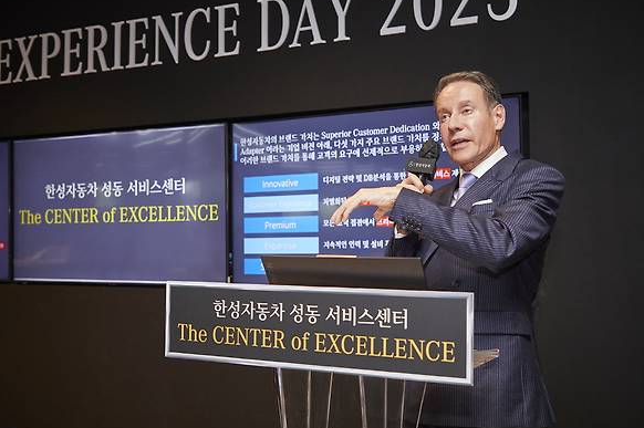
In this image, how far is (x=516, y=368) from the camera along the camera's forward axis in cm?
152

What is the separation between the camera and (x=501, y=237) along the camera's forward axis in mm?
1407

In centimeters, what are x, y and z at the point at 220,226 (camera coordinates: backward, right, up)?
(-350, -52, -6)

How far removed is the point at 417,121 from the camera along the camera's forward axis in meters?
3.12

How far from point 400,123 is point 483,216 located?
1.69m

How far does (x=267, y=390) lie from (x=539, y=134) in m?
1.78

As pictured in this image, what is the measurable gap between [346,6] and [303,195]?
930 millimetres

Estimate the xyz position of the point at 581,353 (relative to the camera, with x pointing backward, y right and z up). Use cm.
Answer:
(-285, 107, -58)

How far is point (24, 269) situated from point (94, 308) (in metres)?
0.55

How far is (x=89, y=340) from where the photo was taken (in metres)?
3.84

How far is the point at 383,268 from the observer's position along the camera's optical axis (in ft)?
4.23

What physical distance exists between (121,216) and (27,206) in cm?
68

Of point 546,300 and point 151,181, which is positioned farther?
point 151,181

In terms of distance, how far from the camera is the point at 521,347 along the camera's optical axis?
153 cm

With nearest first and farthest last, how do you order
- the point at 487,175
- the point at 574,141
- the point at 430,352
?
the point at 430,352 < the point at 487,175 < the point at 574,141

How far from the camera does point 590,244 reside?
9.29 ft

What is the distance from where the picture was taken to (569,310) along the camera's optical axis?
9.43 feet

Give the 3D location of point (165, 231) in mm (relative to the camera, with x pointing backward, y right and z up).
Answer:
(-3641, -837, -95)

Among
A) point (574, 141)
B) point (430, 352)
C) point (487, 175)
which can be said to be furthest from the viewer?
point (574, 141)

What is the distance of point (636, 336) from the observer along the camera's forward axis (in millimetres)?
2765

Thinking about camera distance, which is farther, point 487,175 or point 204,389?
point 204,389

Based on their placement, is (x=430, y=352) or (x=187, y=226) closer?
(x=430, y=352)

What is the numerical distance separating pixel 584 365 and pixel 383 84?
59.6 inches
